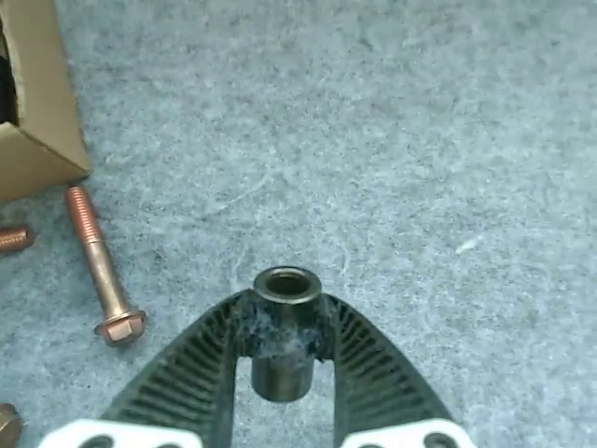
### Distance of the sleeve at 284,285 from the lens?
117 millimetres

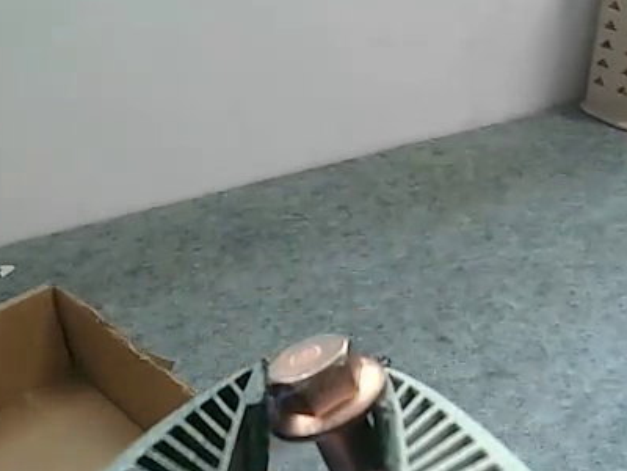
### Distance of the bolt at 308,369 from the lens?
121 millimetres

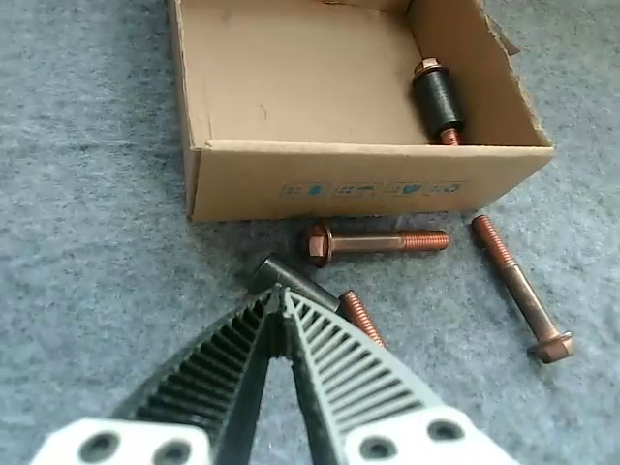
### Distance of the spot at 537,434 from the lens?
186 millimetres

